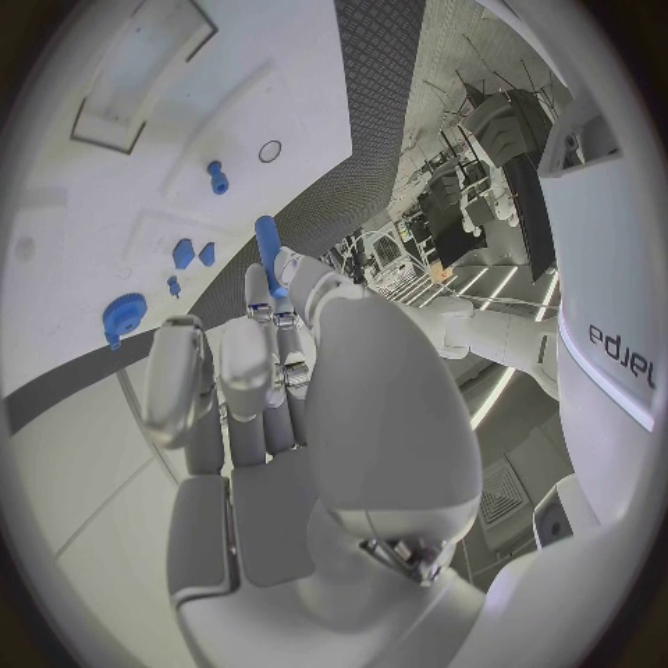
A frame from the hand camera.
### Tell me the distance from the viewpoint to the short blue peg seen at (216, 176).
Roughly 4.3 in.

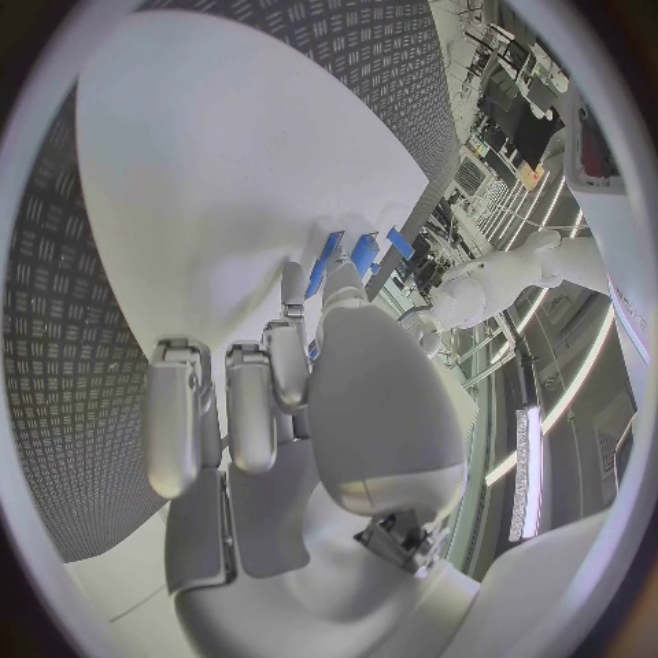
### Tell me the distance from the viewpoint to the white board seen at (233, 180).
Roughly 2.2 in.

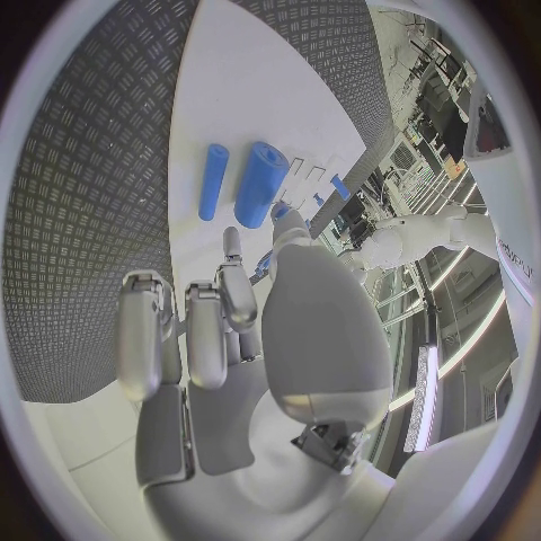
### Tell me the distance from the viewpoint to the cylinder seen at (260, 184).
Roughly 4.4 in.

